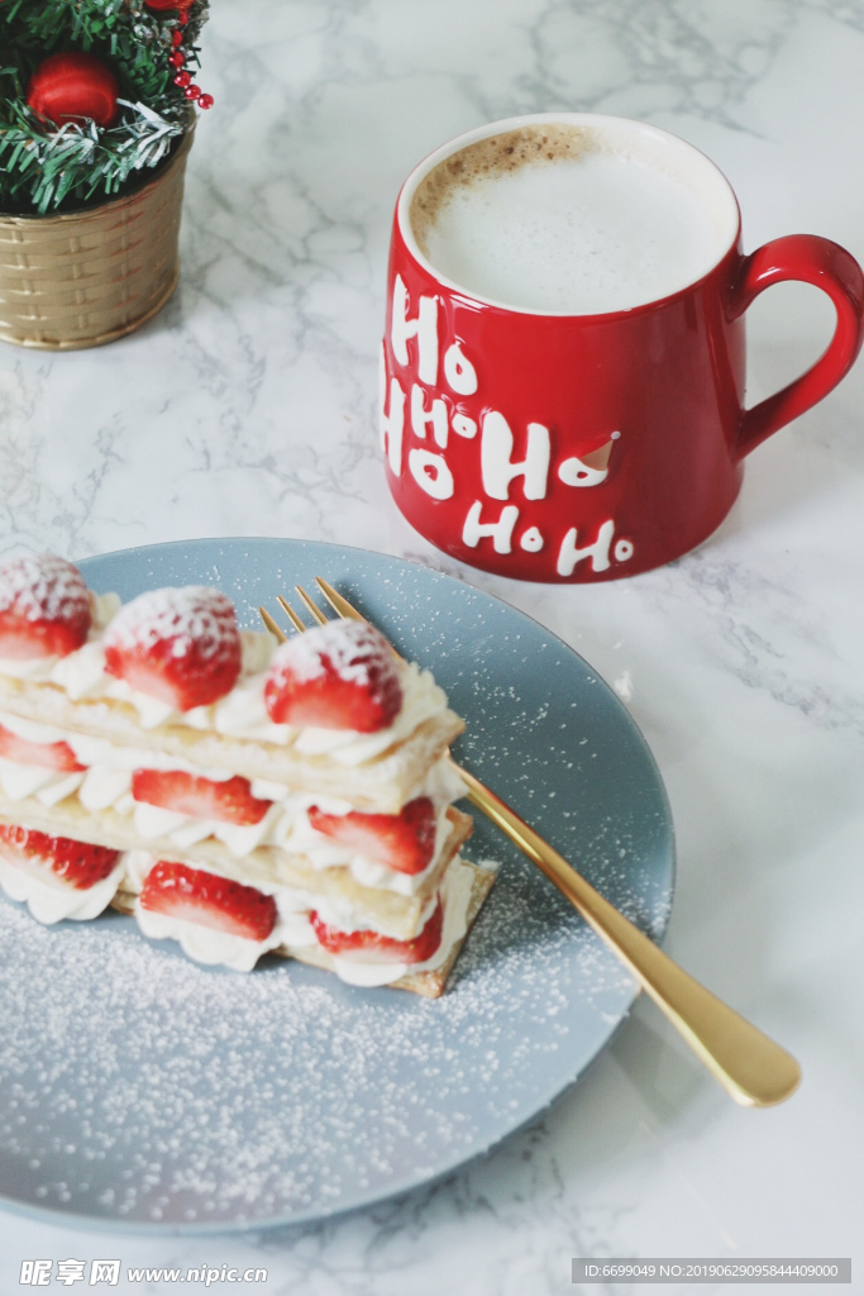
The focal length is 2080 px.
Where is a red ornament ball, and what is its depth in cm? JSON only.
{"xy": [74, 90], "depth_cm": 61.4}
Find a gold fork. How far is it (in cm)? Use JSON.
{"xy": [631, 947], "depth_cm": 48.3}
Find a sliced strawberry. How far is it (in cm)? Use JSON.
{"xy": [334, 680], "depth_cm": 46.5}
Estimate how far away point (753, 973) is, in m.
0.517
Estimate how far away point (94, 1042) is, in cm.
49.1
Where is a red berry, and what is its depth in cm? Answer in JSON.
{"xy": [176, 646], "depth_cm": 47.0}
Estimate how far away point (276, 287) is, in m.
0.732
